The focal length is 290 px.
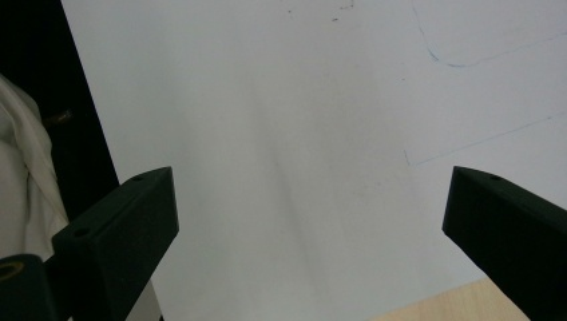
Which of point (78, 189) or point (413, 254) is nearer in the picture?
point (413, 254)

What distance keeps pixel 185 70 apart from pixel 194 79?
1.2cm

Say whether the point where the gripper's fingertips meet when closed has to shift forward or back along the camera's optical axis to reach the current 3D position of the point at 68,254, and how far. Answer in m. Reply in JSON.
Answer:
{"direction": "back", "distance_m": 0.056}

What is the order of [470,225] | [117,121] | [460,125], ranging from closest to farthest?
[470,225]
[117,121]
[460,125]

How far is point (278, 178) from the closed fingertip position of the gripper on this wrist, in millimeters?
152

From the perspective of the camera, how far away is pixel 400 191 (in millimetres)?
274

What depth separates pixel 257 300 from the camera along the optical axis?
261 millimetres

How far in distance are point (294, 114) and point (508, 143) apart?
0.215 metres

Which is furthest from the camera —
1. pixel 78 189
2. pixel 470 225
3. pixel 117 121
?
pixel 78 189

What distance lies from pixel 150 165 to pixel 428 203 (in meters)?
0.259

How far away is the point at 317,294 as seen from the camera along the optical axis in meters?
0.266

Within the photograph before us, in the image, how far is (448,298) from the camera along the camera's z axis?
27.8cm

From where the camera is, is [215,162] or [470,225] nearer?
[470,225]

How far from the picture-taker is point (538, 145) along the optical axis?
28.8 centimetres

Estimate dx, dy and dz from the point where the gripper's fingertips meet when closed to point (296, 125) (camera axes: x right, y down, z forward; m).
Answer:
(0.003, -0.039, 0.153)

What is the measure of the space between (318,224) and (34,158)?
0.399 m

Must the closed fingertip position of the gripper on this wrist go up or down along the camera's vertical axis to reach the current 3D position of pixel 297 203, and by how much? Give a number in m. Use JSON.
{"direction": "down", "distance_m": 0.033}

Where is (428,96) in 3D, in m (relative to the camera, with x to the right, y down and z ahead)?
(0.140, -0.061, 0.277)

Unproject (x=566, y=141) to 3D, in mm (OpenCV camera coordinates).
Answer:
(285, -19, 291)

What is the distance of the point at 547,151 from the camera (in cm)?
28.9

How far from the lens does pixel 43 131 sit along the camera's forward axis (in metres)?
0.415

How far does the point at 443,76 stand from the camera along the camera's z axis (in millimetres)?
279

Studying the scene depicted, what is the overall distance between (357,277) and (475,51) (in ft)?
0.810

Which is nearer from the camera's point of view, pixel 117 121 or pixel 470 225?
pixel 470 225

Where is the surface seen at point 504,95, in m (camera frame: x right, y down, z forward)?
(0.220, -0.064, 0.285)

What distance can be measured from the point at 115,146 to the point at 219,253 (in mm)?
131

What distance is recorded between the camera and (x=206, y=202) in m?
0.258
